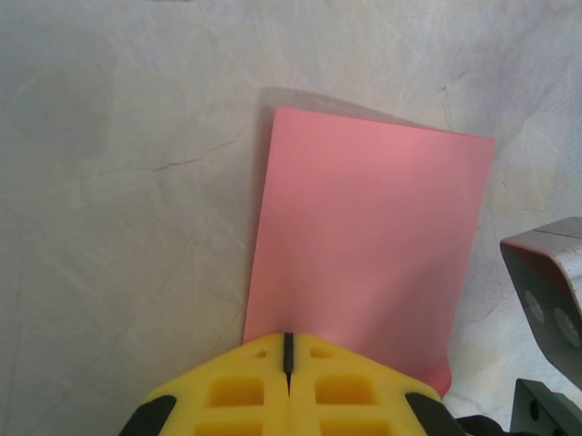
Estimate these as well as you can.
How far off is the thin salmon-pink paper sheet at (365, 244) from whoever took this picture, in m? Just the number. 0.104
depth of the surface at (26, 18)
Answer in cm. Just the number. 4.9
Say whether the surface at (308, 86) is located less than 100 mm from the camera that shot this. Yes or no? yes
